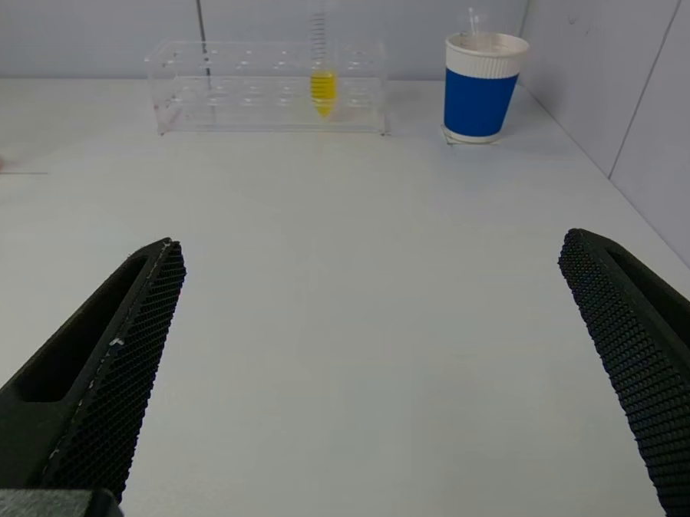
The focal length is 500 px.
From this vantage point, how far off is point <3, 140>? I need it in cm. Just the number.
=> 49.8
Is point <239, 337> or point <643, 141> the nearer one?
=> point <239, 337>
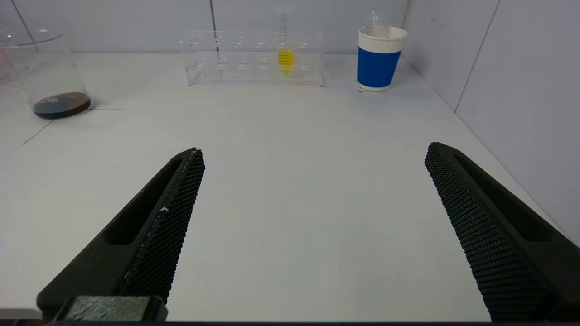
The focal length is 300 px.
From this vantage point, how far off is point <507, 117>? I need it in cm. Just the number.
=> 33.9
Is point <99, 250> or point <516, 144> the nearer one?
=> point <99, 250>
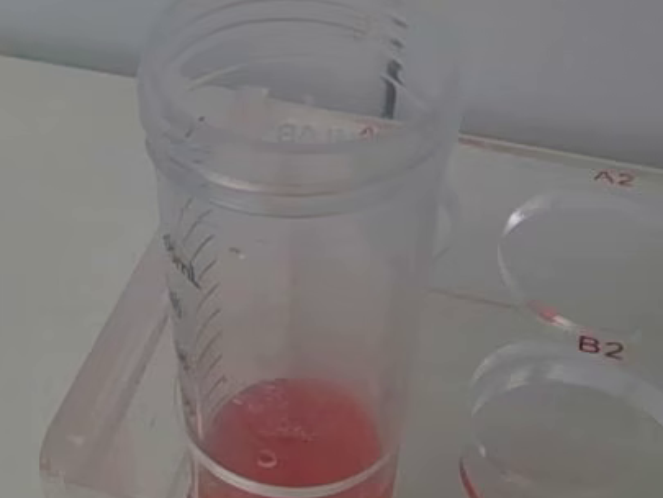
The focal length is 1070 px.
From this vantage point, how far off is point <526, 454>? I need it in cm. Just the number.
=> 18.7
